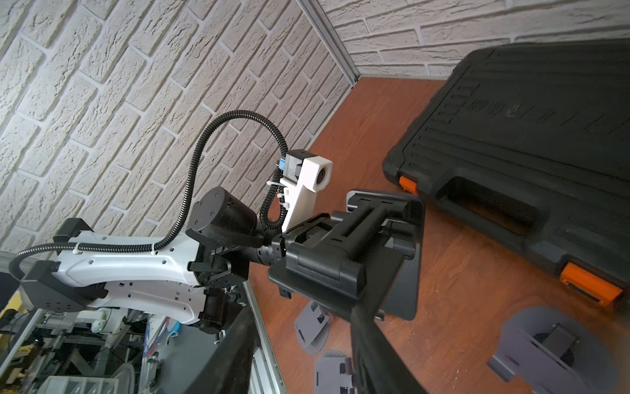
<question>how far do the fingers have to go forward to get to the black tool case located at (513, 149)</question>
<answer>approx. 22.3 cm</answer>
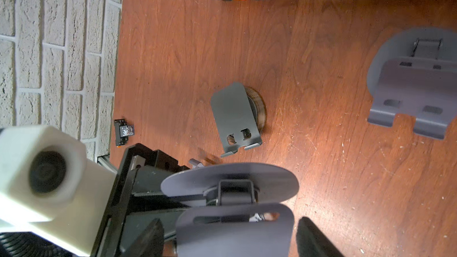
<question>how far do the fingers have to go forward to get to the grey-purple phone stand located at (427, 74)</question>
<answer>approx. 7.8 cm</answer>
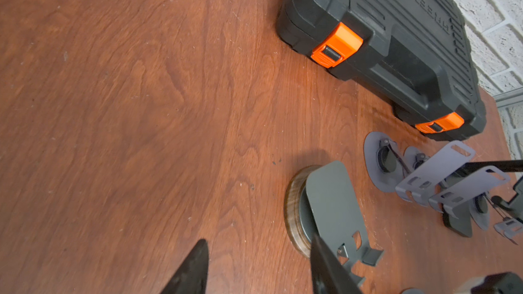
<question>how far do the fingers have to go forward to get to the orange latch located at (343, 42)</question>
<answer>approx. 19.7 cm</answer>
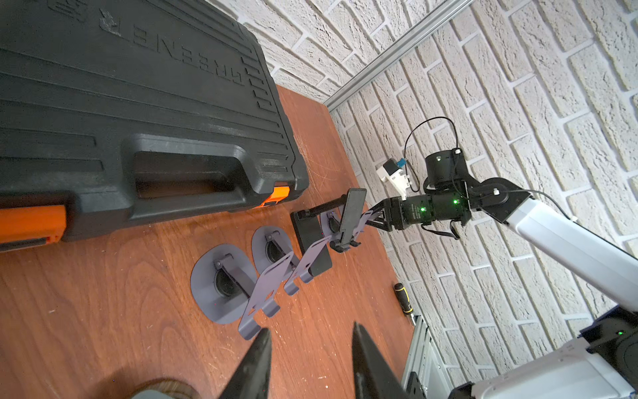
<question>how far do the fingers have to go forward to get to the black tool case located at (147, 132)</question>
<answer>approx. 13.2 cm</answer>
